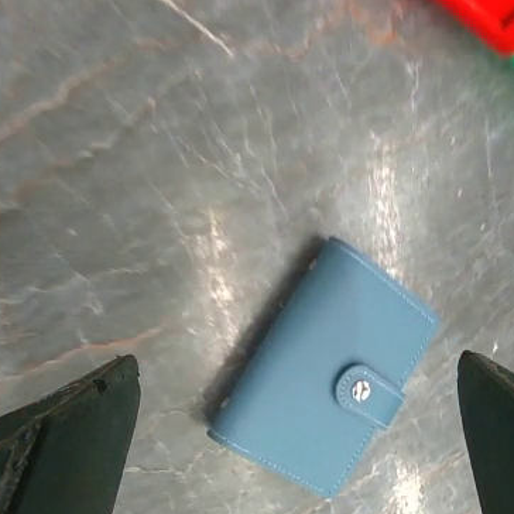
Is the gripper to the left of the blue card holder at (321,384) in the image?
Yes.
